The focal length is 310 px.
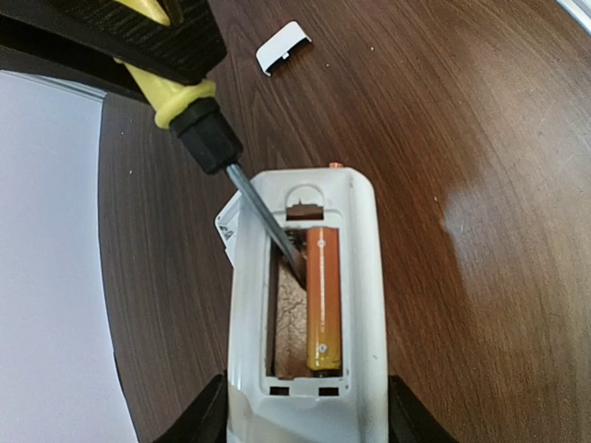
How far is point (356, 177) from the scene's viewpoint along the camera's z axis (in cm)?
10.5

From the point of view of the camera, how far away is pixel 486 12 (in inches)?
6.59

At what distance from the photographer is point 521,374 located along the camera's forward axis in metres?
0.143

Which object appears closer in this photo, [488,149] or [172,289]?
[488,149]

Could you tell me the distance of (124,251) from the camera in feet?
1.389

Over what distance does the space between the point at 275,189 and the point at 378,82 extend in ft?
0.535

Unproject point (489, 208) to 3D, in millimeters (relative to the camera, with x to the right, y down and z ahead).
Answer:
(113, -14, 166)

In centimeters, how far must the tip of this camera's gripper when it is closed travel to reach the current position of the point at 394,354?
11.8

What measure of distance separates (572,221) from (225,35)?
16.05 inches

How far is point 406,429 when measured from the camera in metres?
0.066

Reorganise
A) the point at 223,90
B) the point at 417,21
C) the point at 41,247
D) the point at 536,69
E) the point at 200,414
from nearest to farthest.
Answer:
the point at 200,414 < the point at 536,69 < the point at 417,21 < the point at 223,90 < the point at 41,247

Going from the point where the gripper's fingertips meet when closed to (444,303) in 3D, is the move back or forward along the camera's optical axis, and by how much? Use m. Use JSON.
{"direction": "forward", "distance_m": 0.084}

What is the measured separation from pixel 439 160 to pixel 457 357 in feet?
0.417

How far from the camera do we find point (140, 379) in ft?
1.233

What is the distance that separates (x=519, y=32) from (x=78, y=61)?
0.254m

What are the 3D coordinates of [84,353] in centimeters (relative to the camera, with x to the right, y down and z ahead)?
(-37.6, 21.1, 41.3)

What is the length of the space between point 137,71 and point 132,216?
1.337 feet

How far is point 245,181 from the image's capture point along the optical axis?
0.283 feet

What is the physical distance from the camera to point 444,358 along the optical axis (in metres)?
0.172

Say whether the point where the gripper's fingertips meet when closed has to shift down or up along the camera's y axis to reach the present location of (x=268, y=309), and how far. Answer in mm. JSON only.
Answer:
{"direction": "up", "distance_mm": 30}

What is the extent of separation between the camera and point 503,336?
153 mm

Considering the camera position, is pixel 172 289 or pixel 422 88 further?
pixel 172 289

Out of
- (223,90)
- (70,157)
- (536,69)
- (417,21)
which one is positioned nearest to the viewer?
(536,69)

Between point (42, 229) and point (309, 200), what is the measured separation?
58.3 cm

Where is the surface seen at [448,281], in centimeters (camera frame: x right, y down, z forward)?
(9.0, 3.2, 17.7)

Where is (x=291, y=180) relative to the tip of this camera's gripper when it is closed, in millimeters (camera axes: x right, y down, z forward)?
(-5, -70, 12)

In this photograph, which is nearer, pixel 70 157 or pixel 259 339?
pixel 259 339
